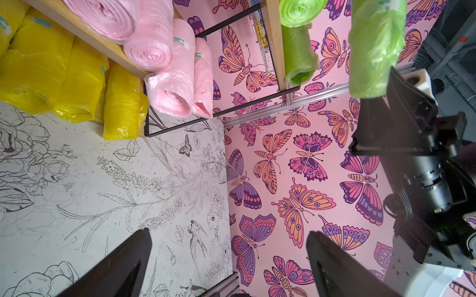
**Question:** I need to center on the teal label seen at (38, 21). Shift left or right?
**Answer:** left

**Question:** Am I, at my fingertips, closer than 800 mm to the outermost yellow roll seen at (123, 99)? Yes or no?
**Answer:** yes

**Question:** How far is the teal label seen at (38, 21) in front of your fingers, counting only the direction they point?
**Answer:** 0.207 m

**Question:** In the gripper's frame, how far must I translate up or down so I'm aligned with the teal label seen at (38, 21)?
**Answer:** up: 0.127 m

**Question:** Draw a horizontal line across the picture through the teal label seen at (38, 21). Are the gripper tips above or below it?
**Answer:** below

